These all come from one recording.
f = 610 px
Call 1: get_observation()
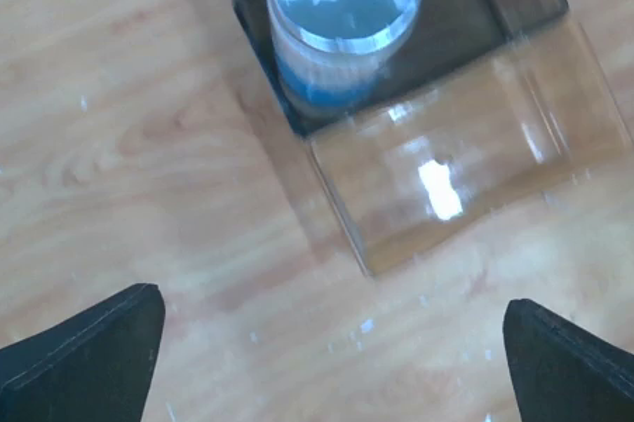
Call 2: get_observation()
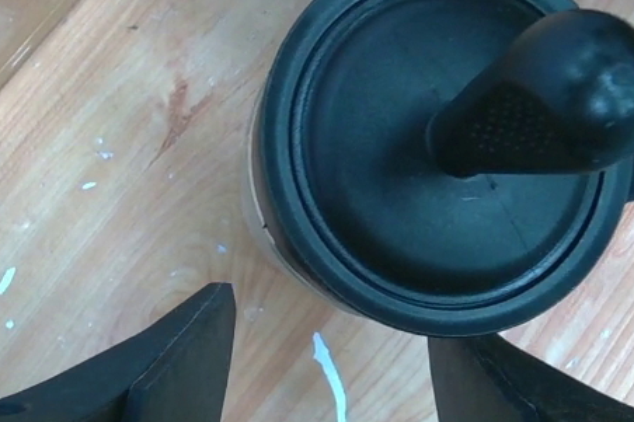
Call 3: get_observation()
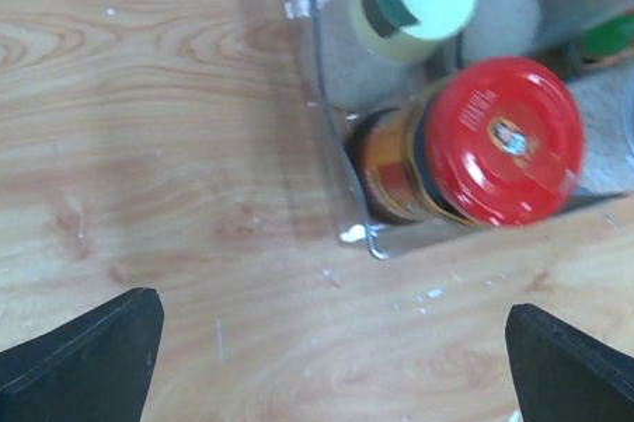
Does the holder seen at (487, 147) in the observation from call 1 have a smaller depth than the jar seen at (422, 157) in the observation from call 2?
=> no
